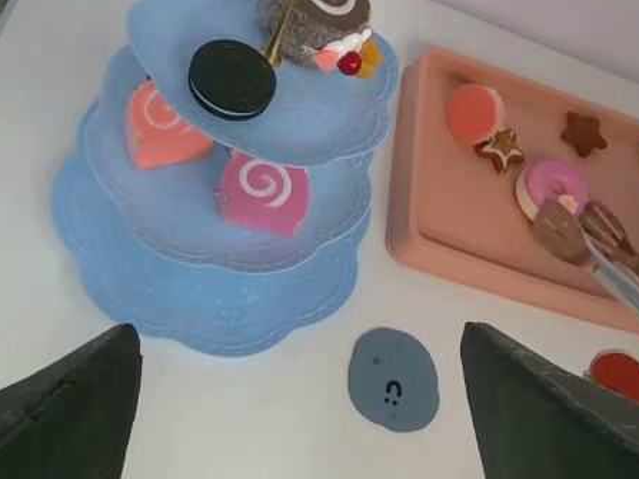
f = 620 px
[INFO] the black cookie located at <230, 76> lateral displacement from the fingertips: 3.8 centimetres to the left
[INFO] jaw tips to the black cookie located at <230, 76> forward along the approach axis: 19.8 centimetres
